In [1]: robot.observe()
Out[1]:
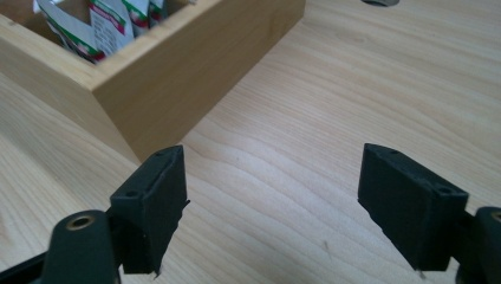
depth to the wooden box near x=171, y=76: 15 cm.
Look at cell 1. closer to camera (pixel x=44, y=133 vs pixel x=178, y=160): Pixel x=178, y=160.
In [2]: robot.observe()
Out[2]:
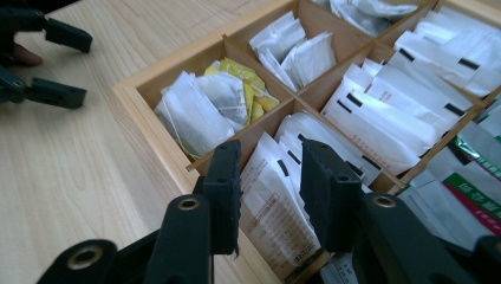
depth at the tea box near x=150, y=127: 14 cm.
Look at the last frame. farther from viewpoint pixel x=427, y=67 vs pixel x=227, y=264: Pixel x=227, y=264.
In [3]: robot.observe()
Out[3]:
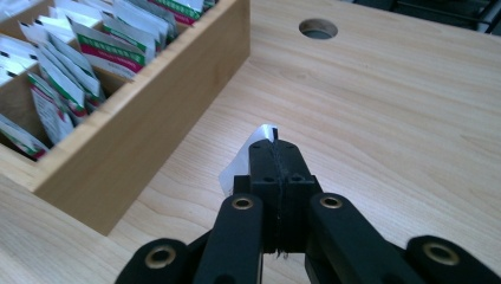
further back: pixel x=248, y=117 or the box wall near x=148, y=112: Pixel x=248, y=117.
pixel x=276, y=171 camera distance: 9 cm.
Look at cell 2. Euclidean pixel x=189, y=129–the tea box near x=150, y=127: 2 cm.
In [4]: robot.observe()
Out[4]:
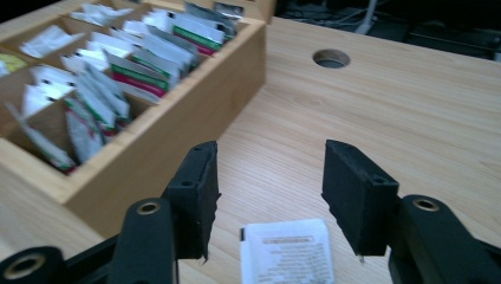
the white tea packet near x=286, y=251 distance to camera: 18 cm.
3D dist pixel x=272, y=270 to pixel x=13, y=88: 25 cm.
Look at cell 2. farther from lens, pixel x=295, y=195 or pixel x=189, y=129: Pixel x=189, y=129.
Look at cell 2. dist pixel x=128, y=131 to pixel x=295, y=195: 17 cm.
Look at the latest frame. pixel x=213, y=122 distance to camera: 23 cm.
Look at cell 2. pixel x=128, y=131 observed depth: 23 cm.
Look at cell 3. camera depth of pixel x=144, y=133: 18 cm.
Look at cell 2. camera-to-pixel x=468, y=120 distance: 13 cm.
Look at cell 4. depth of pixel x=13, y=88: 21 cm.
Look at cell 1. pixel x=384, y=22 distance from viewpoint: 27 cm.
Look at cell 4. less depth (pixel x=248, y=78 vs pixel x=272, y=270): Pixel x=272, y=270.
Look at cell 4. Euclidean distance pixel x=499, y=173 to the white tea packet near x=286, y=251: 20 cm.
